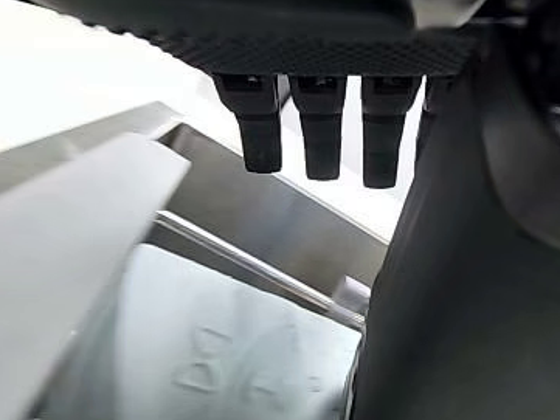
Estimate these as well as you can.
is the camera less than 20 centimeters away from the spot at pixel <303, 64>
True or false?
true
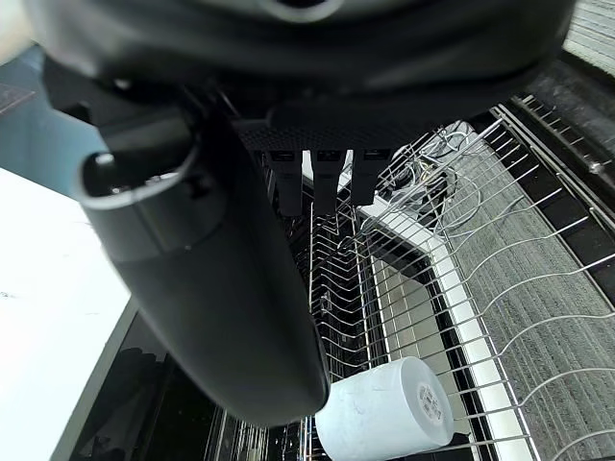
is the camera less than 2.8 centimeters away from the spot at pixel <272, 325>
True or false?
false
